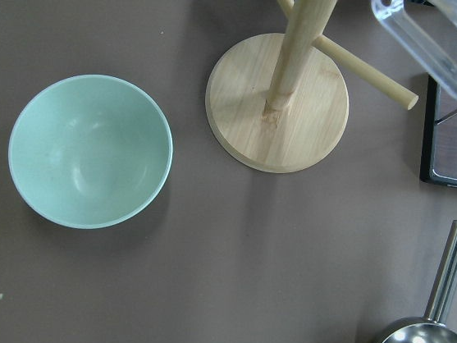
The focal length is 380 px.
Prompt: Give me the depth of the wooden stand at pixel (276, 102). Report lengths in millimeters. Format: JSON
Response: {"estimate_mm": 369}

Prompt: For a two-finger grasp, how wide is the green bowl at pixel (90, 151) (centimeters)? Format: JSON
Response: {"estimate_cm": 13.4}

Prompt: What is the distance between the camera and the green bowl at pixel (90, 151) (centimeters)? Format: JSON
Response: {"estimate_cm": 36.3}

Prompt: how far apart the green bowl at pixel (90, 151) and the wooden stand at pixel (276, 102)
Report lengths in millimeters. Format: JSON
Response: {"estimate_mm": 185}

